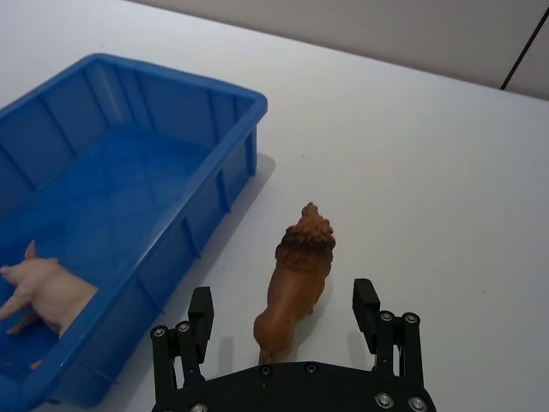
Looking at this photo, is the brown lion doll at column 295, row 273 farther from the camera than the white table at column 445, row 181? Yes or no? no
Is the blue box at column 214, row 193 less than 400mm from the camera? Yes or no? yes
So how far away from us is the spot at pixel column 202, row 249 in this picture? 256mm
